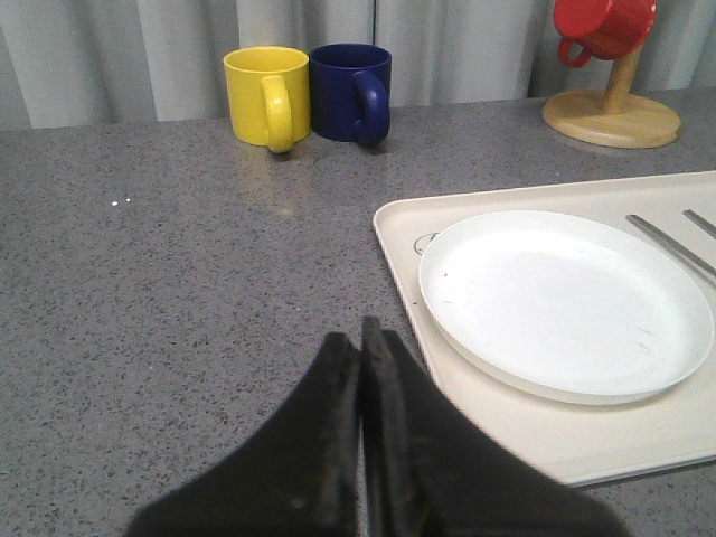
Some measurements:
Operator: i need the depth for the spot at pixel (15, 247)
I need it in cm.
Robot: I'd say 43.4cm.
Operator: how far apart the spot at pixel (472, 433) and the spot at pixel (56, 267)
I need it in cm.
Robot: About 41.7cm, straight-line.
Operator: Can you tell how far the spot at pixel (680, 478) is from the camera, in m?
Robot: Looks like 0.278m.
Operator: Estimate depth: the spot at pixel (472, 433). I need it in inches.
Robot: It's roughly 3.0in from the lens.
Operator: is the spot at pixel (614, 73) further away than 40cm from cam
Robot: Yes.
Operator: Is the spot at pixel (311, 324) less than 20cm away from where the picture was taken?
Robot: No.
